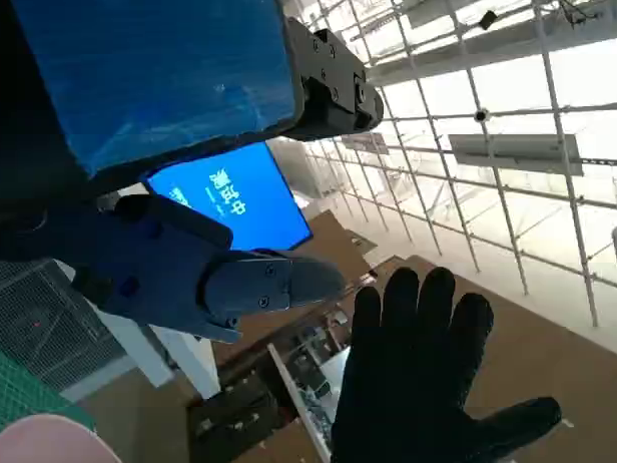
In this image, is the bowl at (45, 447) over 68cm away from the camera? Nope
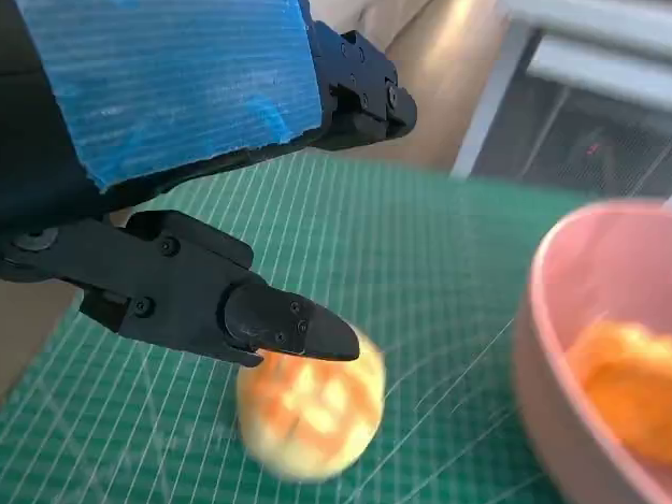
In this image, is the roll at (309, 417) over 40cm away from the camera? Nope
